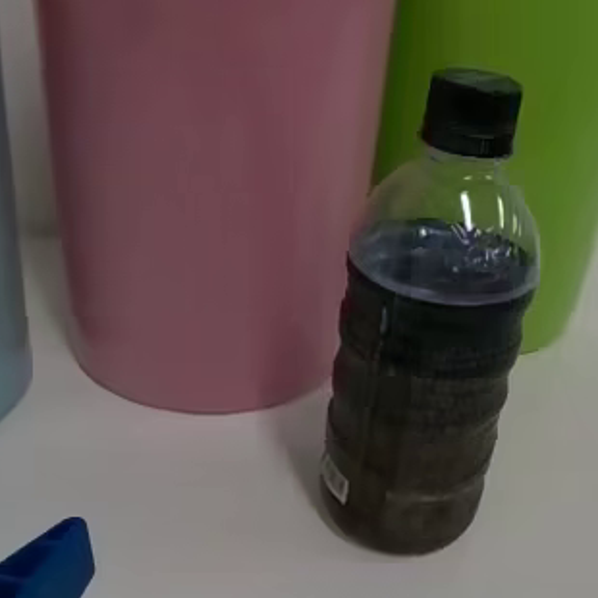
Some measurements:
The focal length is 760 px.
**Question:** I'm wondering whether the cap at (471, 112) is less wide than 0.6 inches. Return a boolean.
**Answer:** False

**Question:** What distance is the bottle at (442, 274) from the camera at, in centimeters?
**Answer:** Around 24.4 centimeters.

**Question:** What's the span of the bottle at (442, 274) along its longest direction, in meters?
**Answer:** Around 0.183 meters.

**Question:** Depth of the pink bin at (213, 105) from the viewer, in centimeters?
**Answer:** Around 28.9 centimeters.

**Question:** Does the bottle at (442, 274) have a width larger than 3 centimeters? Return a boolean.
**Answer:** True

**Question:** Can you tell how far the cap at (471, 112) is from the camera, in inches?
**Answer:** Around 9.2 inches.

